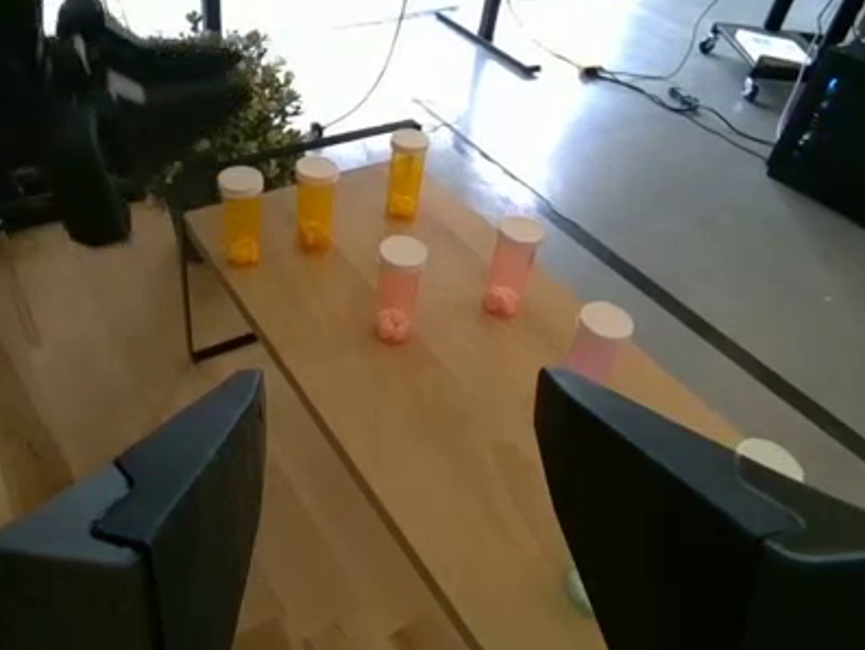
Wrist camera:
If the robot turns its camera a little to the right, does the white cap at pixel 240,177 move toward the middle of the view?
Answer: No.
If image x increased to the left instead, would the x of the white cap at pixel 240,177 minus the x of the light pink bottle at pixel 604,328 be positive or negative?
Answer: Positive.
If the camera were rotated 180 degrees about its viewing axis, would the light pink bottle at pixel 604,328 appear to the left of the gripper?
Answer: Yes.
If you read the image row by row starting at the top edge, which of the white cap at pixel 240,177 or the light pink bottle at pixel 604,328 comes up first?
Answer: The white cap.
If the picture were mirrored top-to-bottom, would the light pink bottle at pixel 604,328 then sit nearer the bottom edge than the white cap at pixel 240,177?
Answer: No.
